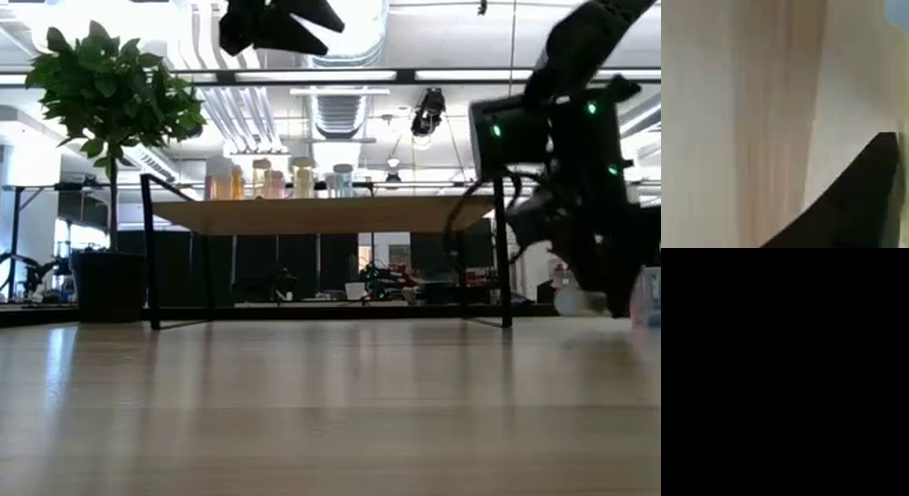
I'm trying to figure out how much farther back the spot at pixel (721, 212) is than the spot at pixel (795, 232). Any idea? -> 2.8 inches.
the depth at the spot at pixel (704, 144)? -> 5.0 inches.
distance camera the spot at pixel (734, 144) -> 4.9 inches.
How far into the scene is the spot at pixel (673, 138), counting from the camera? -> 5.0 inches.
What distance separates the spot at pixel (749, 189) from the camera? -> 5.2 inches.
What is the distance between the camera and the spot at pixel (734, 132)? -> 4.9 inches.
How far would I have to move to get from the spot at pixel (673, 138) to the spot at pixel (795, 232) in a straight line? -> 2.6 inches.
